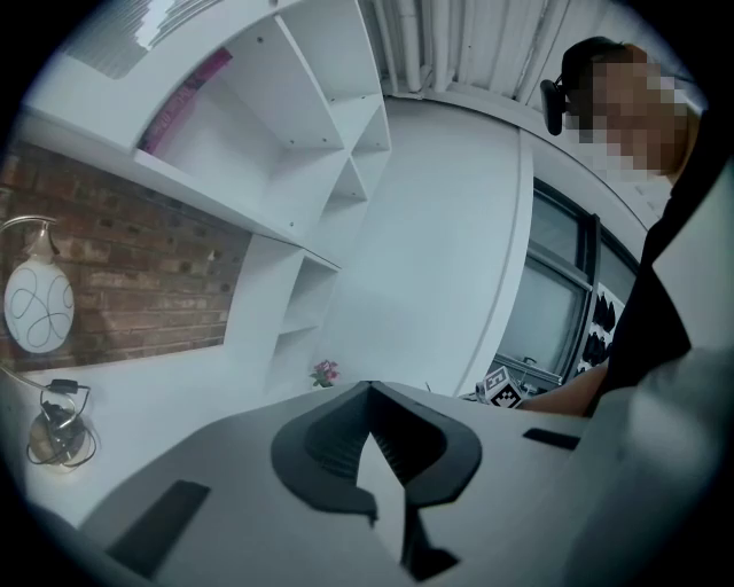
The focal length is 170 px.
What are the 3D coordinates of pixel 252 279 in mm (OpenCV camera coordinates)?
(-371, -47, 495)

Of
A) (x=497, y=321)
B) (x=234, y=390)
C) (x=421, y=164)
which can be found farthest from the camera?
(x=421, y=164)

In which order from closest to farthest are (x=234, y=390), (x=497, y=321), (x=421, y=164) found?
(x=234, y=390) < (x=497, y=321) < (x=421, y=164)

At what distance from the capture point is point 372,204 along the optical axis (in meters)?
0.92

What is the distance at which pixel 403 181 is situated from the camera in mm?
899

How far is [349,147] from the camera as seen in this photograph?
0.44m

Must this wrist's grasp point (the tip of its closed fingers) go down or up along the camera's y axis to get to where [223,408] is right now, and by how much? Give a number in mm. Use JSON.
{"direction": "down", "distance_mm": 280}

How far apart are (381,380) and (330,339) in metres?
0.35

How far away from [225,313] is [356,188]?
29.49 inches

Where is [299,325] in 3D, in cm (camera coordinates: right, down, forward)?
(-25.5, 11.8, 61.5)

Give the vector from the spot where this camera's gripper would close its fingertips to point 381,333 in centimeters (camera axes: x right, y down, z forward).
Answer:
(6.1, 15.0, 76.1)

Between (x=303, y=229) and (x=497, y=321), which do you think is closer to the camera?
(x=303, y=229)

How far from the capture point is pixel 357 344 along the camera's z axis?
0.89 meters

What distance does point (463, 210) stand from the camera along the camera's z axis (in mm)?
826

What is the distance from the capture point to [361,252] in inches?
35.98

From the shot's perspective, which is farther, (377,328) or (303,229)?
(377,328)

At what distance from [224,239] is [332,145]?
479mm

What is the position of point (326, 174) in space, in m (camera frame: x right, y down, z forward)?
(-0.123, -0.352, 0.442)

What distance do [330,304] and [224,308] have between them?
515mm

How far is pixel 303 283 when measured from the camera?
75.9cm

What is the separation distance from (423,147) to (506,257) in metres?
0.85

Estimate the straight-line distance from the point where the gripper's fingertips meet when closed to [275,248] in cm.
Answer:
50.9

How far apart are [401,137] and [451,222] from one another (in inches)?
28.66

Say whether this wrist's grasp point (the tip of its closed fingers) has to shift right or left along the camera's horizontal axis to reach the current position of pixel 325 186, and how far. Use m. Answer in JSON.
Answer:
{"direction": "left", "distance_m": 0.132}

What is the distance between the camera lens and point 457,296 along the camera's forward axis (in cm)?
81.5

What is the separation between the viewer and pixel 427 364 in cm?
82.2

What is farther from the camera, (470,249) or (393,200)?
(393,200)
